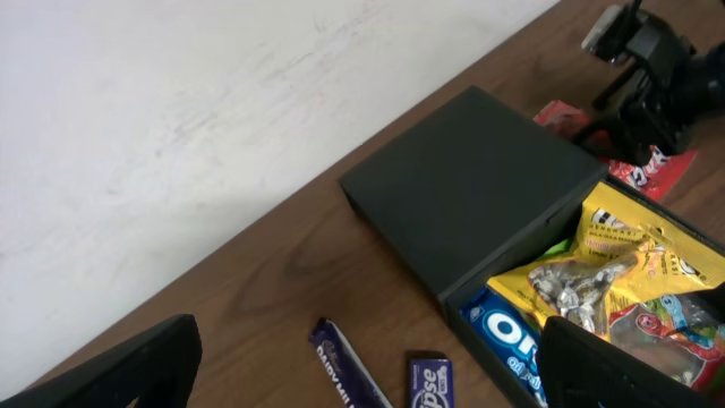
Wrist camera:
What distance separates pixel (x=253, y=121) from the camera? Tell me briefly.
The depth of pixel (x=253, y=121) is 46.2 centimeters.
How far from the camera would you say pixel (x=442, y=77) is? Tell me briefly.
The distance between the lens and pixel (x=442, y=77) is 60.3 centimeters.
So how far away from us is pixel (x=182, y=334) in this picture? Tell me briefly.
Pixel (x=182, y=334) lies at roughly 8.8 centimeters from the camera.
